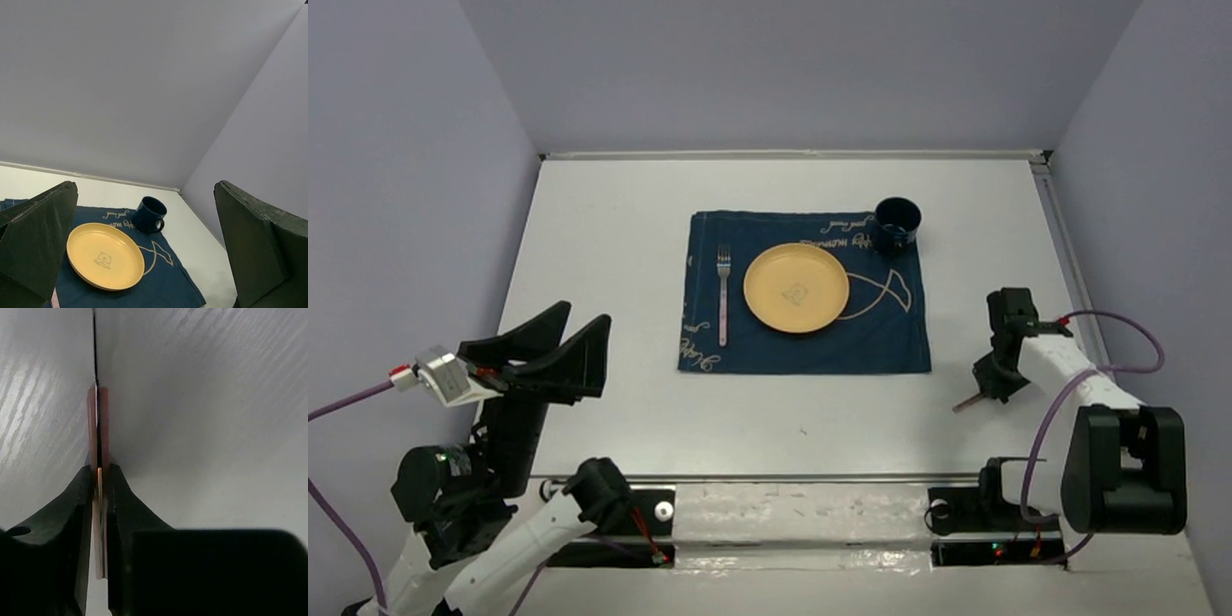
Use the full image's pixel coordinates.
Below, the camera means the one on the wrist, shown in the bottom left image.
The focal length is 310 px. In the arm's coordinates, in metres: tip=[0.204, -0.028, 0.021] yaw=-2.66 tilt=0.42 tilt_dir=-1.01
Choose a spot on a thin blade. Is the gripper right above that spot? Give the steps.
Thin blade: pixel (93, 323)
Spot straight below the gripper: (101, 472)
Error right in the picture ≈ -0.001 m
Error up in the picture ≈ 0.069 m
Picture right, in the arm's axes = (cos(yaw), sin(yaw)) = (cos(-2.66), sin(-2.66)) = (-0.886, -0.463)
Picture up, in the arm's axes = (-sin(yaw), cos(yaw)) = (0.463, -0.886)
Move = error right × picture right + error up × picture up = -0.001 × (-0.886, -0.463) + 0.069 × (0.463, -0.886) = (0.033, -0.061) m
Goal = tip + move = (0.204, -0.028) + (0.033, -0.061) = (0.237, -0.089) m
Distance to move = √(0.033² + (-0.061)²) = 0.069 m
Lined up (within 0.02 m)? 0.069 ≥ 0.02, so no
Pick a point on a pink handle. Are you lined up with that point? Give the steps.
Pink handle: pixel (99, 546)
Spot straight below the gripper: (101, 472)
Error right in the picture ≈ -0.002 m
Error up in the picture ≈ -0.045 m
Picture right, in the arm's axes = (cos(yaw), sin(yaw)) = (cos(-2.66), sin(-2.66)) = (-0.886, -0.463)
Picture up, in the arm's axes = (-sin(yaw), cos(yaw)) = (0.463, -0.886)
Move = error right × picture right + error up × picture up = -0.002 × (-0.886, -0.463) + (-0.045) × (0.463, -0.886) = (-0.019, 0.041) m
Goal = tip + move = (0.204, -0.028) + (-0.019, 0.041) = (0.185, 0.013) m
Distance to move = √((-0.019)² + 0.041²) = 0.045 m
Lined up (within 0.02 m)? 0.045 ≥ 0.02, so no
